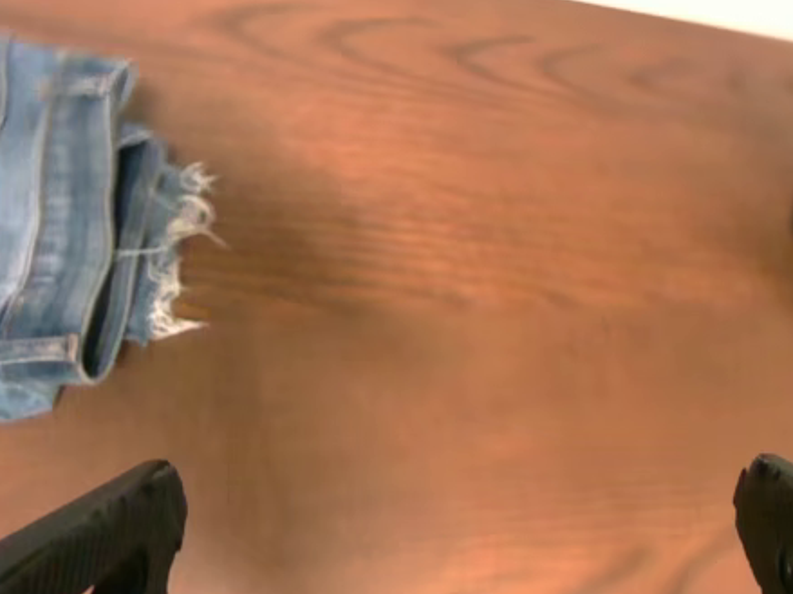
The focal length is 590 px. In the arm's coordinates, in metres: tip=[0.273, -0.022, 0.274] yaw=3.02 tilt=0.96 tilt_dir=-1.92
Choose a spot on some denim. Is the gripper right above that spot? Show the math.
Denim: pixel (42, 208)
Going straight down, the gripper lands at: (310, 550)
Error right in the picture ≈ -0.167 m
Error up in the picture ≈ 0.163 m
Picture right, in the arm's axes = (cos(yaw), sin(yaw)) = (cos(3.02), sin(3.02)) = (-0.993, 0.121)
Picture up, in the arm's axes = (-sin(yaw), cos(yaw)) = (-0.121, -0.993)
Move = error right × picture right + error up × picture up = -0.167 × (-0.993, 0.121) + 0.163 × (-0.121, -0.993) = (0.146, -0.182) m
Target = tip + move = (0.273, -0.022) + (0.146, -0.182) = (0.419, -0.204) m
Length of the move = √(0.146² + (-0.182)²) = 0.233 m
Lined up (within 0.02 m)? 0.233 ≥ 0.02, so no
